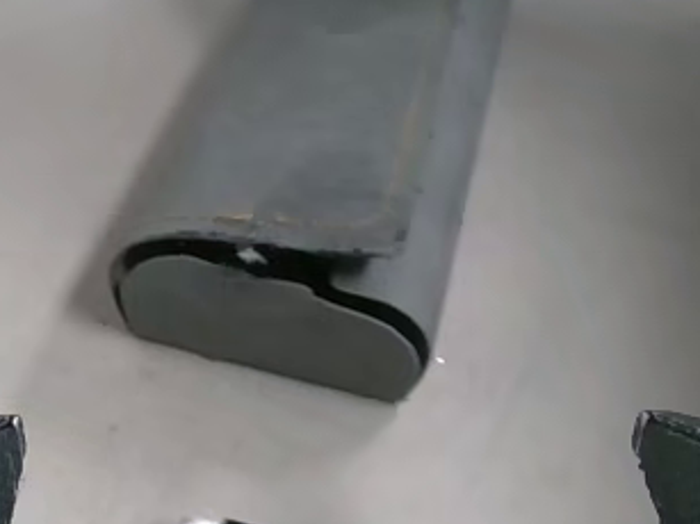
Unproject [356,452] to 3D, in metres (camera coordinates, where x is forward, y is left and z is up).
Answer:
(0.154, -0.001, -0.033)

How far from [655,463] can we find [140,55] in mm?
164

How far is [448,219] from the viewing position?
6.38 inches

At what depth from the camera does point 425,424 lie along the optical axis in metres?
0.160

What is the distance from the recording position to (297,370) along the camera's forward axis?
0.158m

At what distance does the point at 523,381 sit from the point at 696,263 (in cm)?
5.7

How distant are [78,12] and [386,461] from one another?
0.483ft

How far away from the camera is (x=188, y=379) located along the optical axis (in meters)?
0.159

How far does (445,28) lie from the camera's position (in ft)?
0.624

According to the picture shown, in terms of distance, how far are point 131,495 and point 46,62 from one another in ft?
0.396

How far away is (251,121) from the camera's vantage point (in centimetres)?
16.8

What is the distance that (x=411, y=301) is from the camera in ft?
0.477

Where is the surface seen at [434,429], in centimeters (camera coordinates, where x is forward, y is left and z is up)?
(15.9, -1.5, -3.0)

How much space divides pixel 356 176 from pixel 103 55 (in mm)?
95

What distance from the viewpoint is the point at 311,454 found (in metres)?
0.152

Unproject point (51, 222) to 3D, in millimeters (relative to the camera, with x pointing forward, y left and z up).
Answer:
(181, 61, 8)

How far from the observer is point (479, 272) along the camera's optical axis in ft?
0.617

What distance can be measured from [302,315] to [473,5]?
8.7 centimetres
